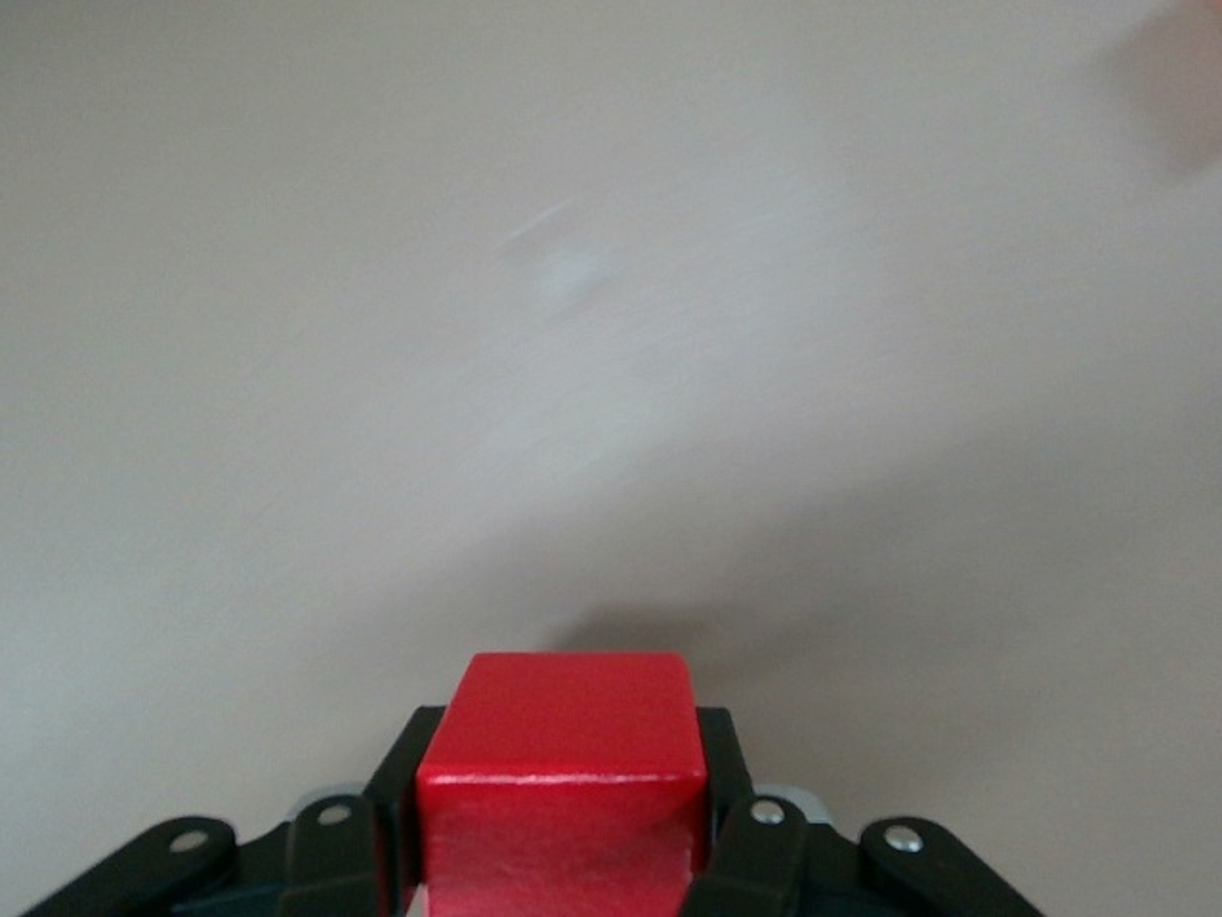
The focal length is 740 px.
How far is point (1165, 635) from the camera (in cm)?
23.8
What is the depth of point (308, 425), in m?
0.241
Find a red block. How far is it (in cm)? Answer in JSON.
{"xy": [562, 782], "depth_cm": 12.6}
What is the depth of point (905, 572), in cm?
23.9
